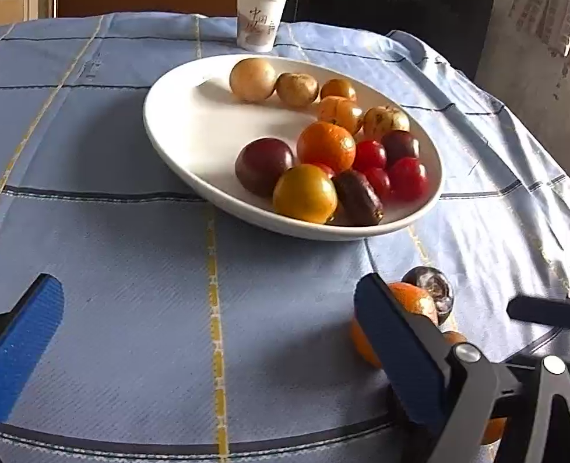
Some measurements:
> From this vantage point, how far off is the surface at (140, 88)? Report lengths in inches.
13.0 inches
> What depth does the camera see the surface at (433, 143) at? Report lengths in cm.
30.6 centimeters
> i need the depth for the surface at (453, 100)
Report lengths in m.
0.504 meters
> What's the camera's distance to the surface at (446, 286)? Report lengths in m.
0.220 meters
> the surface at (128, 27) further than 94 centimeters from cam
no
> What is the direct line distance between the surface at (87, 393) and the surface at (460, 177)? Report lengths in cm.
37.8 centimeters
